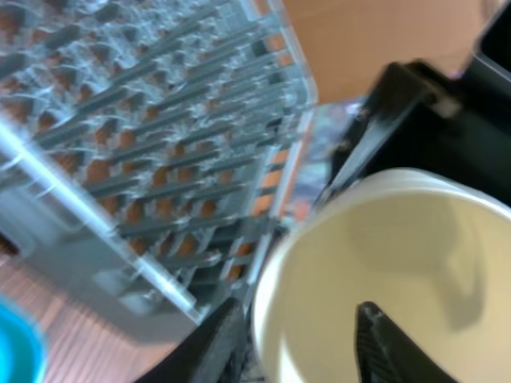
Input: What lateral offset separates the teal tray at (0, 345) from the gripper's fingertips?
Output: Left 21.2 centimetres
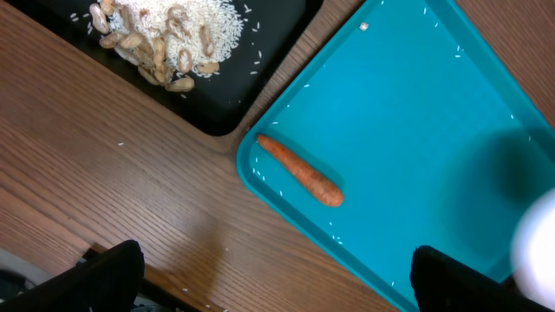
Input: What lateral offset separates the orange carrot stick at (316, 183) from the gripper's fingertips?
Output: Right 4.3 centimetres
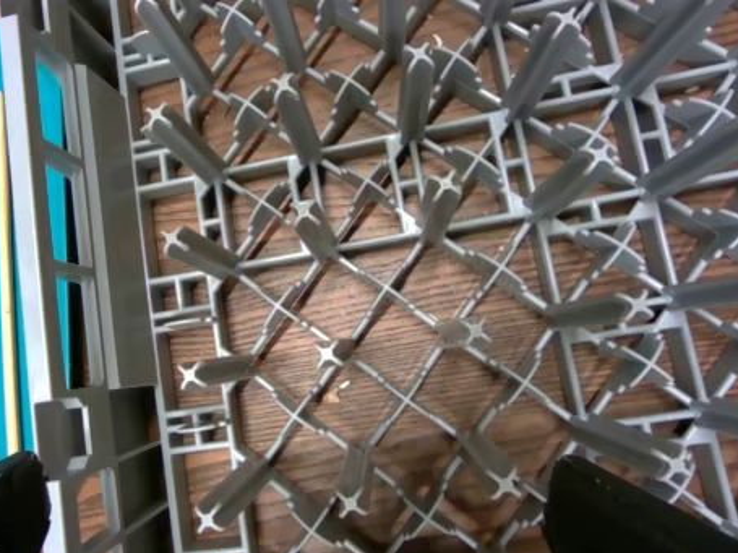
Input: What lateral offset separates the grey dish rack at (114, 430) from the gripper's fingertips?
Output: Left 8.3 centimetres
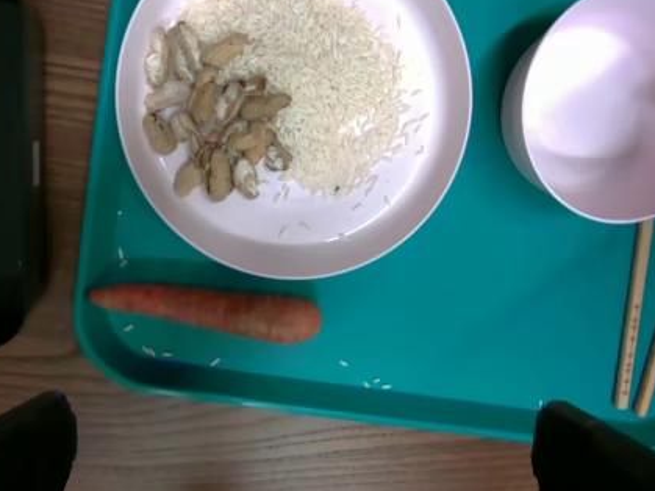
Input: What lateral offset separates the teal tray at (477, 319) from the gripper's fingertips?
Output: Right 10.8 centimetres
